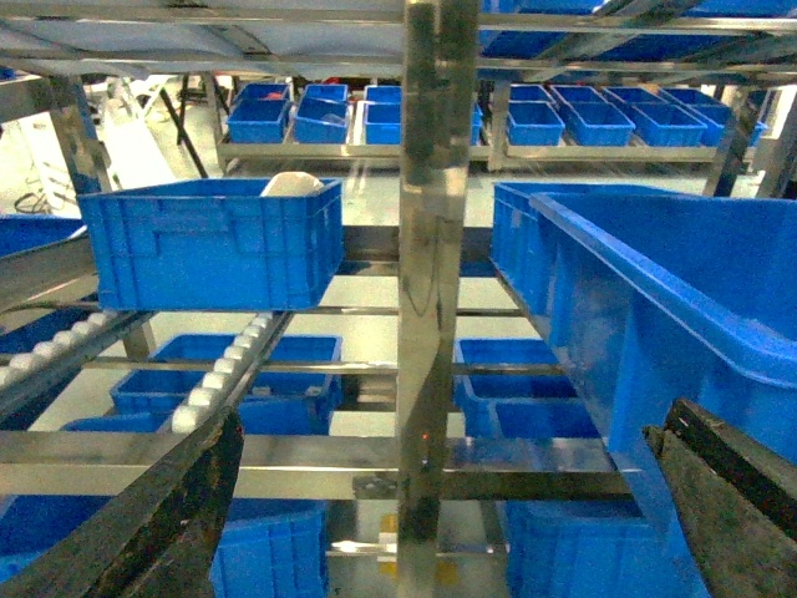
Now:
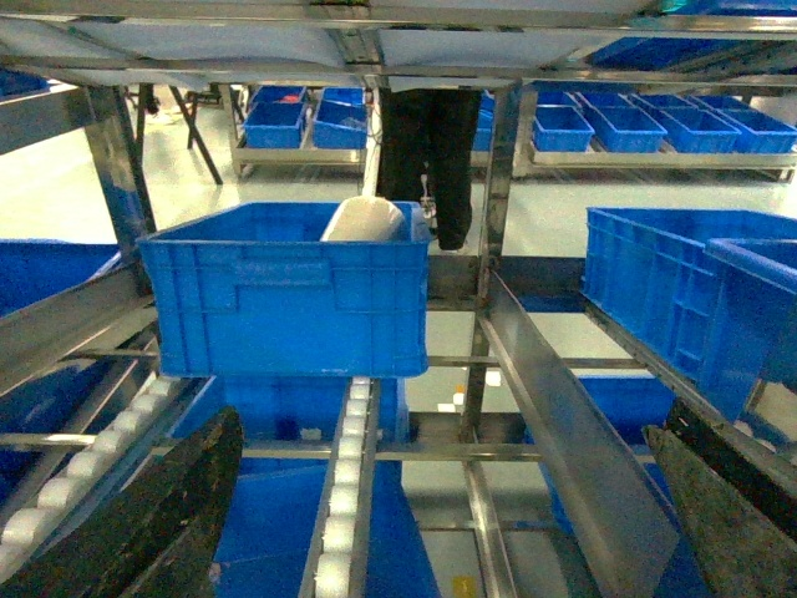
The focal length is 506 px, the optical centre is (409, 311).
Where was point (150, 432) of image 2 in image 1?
[82, 349]
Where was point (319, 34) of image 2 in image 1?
[195, 29]
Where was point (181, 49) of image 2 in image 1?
[103, 41]
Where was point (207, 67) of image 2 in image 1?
[138, 58]
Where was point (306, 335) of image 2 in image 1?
[215, 275]
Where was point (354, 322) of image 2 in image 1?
[252, 263]
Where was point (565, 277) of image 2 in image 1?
[478, 245]
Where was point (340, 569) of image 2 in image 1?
[193, 415]
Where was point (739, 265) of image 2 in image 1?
[539, 208]
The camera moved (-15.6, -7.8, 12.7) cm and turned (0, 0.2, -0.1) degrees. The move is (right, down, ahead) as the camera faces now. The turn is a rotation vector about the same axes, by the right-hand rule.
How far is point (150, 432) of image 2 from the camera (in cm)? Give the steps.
Match in image 1: (82, 349)
Lens distortion: small
With the camera's turn undone = (82, 349) rotated by (0, -0.2, 0.1) degrees = (79, 349)
Parallax in y = 349 - 432 = -83 px
Pixels from centre = 349 - 311 = 38 px
Depth = (focal length · move down - pixels from centre · move ahead) / parallax = (506 · (-7.8) - 38 · 12.7) / (-83) = (-3946.8 - 482.6) / (-83) = -4429.4 / (-83) = 53.4 cm
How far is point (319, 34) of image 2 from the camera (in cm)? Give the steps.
Match in image 1: (195, 29)
Lens distortion: small
With the camera's turn undone = (195, 29) rotated by (0, -0.2, 0.1) degrees = (193, 28)
Parallax in x = 193 - 319 = -126 px
Pixels from centre = 193 - 409 = -216 px
Depth = (focal length · move right - pixels from centre · move ahead) / parallax = (506 · (-15.6) - (-216) · 12.7) / (-126) = (-7893.6 - (-2743.2)) / (-126) = -5150.4 / (-126) = 40.9 cm
